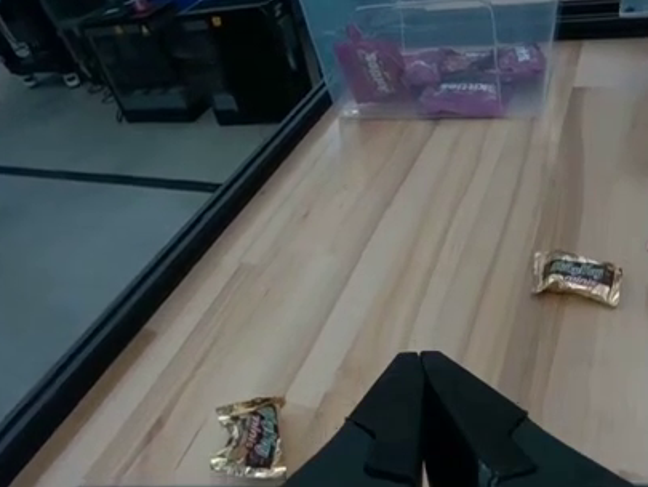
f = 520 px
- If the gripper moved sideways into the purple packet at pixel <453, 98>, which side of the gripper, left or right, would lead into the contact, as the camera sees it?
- right
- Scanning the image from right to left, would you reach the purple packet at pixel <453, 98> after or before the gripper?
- before
